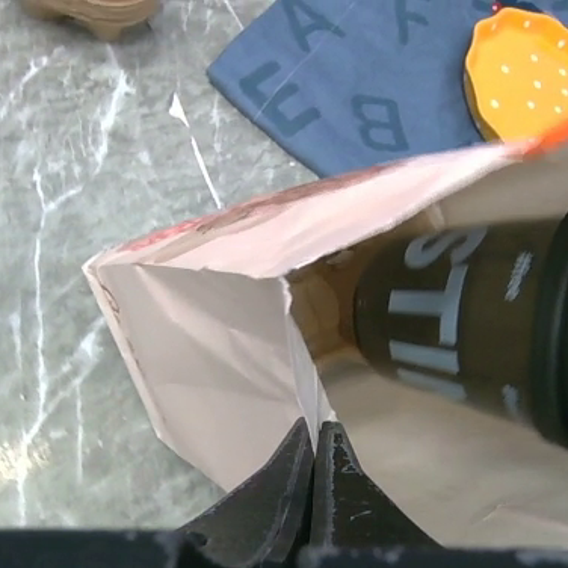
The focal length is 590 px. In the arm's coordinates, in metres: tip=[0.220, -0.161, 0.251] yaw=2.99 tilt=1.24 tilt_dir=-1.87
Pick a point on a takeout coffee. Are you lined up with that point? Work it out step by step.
Takeout coffee: pixel (530, 322)
Going straight down, the gripper lands at: (178, 508)
Offset right in the image: about 0.066 m
Offset up in the image: about 0.039 m
Image right, in the arm's axes = (cos(yaw), sin(yaw)) = (cos(2.99), sin(2.99)) = (-0.989, 0.151)
Image up, in the arm's axes = (-sin(yaw), cos(yaw)) = (-0.151, -0.989)
Move = offset right * image right + offset up * image up = 0.066 * (-0.989, 0.151) + 0.039 * (-0.151, -0.989) = (-0.071, -0.029) m
New position = tip + move = (0.220, -0.161) + (-0.071, -0.029) = (0.149, -0.190) m
Distance to move = sqrt((-0.071)^2 + (-0.029)^2) = 0.077 m
Lined up (within 0.02 m)? 0.077 >= 0.02, so no
